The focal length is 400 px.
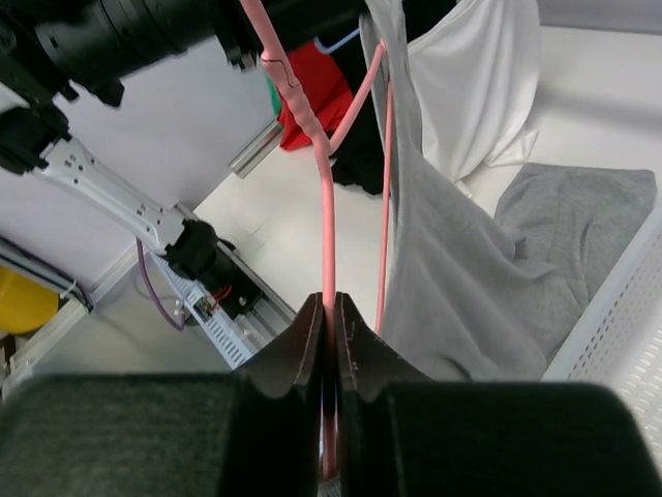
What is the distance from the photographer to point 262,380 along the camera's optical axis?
2.83 inches

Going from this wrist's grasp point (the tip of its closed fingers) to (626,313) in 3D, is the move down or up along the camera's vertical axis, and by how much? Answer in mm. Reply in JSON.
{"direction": "down", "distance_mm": 41}

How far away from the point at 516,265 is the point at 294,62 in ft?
1.522

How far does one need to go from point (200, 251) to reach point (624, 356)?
1.862 ft

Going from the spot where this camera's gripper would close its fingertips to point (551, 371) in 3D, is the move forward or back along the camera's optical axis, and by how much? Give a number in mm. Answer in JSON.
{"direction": "forward", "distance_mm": 205}

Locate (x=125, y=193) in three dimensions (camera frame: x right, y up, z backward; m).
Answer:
(-0.287, 0.084, -0.557)

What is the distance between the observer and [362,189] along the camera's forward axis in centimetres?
72.0

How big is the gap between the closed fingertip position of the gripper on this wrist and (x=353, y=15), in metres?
0.217

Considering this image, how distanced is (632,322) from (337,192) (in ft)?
1.589

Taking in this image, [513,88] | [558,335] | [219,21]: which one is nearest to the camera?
[219,21]

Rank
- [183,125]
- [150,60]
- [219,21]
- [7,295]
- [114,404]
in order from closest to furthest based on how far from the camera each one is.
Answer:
[114,404], [219,21], [150,60], [183,125], [7,295]

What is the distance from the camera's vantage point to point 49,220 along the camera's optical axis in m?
0.786

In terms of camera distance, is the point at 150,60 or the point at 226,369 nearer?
the point at 150,60

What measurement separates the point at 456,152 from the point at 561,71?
28.4 centimetres

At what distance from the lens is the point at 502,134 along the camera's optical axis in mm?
614

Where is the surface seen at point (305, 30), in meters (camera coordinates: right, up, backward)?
(-0.018, 0.149, -0.268)

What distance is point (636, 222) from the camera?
493mm

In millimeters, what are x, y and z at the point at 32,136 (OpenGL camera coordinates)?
(-357, 140, -476)

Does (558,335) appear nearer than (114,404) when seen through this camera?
No

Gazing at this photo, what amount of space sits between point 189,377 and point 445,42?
539 millimetres

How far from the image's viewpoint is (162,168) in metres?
0.876

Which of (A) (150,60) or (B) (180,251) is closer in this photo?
(A) (150,60)

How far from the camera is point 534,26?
21.92 inches

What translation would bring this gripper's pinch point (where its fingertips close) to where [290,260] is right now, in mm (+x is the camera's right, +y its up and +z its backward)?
(-72, 6, -554)

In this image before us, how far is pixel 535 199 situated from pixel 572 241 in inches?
3.38

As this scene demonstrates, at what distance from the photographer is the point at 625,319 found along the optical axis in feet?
1.306

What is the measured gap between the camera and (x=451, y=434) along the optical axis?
3.1 cm
